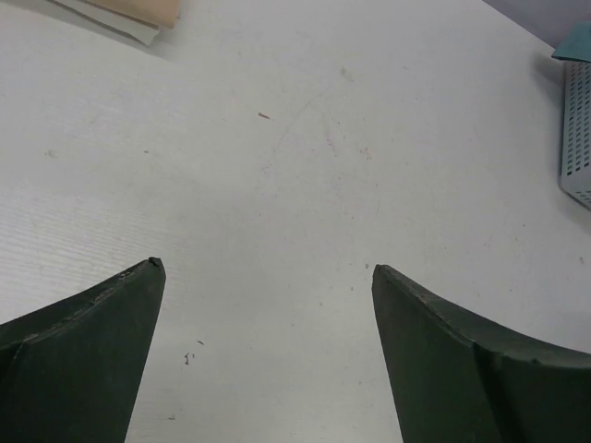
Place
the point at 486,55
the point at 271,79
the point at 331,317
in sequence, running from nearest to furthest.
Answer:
the point at 331,317 < the point at 271,79 < the point at 486,55

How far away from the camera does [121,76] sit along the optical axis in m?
0.343

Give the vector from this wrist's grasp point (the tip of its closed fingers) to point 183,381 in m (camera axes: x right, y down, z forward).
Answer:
(-0.078, 0.108, 0.161)

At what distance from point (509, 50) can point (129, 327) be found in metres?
0.732

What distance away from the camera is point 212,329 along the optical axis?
13.00 inches

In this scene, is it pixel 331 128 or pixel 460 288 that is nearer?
pixel 331 128

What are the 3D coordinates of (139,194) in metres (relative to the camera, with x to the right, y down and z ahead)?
(-0.130, -0.023, 0.327)

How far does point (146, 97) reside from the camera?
34.9 centimetres

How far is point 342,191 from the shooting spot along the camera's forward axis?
16.86 inches

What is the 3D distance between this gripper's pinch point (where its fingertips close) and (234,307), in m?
0.206

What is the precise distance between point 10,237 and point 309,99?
0.308m

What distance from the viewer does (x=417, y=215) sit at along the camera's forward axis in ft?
1.549

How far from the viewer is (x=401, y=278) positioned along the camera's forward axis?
0.125 meters

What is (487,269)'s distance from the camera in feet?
1.666

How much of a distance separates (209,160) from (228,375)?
18.9cm

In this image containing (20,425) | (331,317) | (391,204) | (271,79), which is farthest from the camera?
(391,204)

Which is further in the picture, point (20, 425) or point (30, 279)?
point (30, 279)

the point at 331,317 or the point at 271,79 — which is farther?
the point at 271,79

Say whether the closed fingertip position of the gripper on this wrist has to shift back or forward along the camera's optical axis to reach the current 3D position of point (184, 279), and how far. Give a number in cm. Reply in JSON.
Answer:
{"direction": "forward", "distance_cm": 18.0}

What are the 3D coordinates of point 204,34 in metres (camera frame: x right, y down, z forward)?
(-0.090, -0.185, 0.393)

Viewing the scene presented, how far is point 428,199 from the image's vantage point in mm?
486

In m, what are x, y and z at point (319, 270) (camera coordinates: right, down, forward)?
(0.024, 0.048, 0.392)

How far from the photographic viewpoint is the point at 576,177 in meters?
0.595

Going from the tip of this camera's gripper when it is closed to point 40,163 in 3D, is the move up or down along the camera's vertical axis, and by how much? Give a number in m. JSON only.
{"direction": "up", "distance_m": 0.063}

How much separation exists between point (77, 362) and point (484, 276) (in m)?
0.504

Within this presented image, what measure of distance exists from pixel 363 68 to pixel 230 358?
0.364 m

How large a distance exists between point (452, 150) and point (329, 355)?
317 mm
